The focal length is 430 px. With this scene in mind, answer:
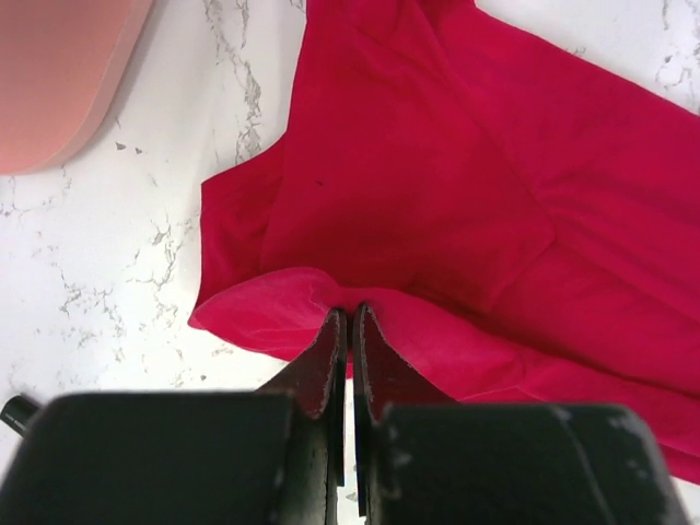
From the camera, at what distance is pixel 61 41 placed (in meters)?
0.257

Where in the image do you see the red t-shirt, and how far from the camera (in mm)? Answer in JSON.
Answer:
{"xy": [470, 197], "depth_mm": 268}

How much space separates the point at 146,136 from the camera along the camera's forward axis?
291 millimetres

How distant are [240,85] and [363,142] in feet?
0.299

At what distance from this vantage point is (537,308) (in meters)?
0.278

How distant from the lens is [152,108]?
287mm

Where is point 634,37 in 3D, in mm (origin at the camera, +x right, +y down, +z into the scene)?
(163, -133, 249)

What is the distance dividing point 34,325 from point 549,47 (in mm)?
411

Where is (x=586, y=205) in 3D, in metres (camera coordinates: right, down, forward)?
(0.142, -0.036, 0.262)

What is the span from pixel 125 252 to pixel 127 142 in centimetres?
7.7

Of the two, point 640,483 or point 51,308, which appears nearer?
point 640,483

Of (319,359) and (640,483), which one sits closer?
(640,483)

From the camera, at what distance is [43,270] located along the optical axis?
1.046 ft

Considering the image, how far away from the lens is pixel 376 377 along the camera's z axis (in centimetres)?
8.5

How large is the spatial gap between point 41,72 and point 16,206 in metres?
0.105

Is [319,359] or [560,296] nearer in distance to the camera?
[319,359]

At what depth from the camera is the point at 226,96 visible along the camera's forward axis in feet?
0.920

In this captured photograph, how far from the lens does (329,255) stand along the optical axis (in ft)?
0.929
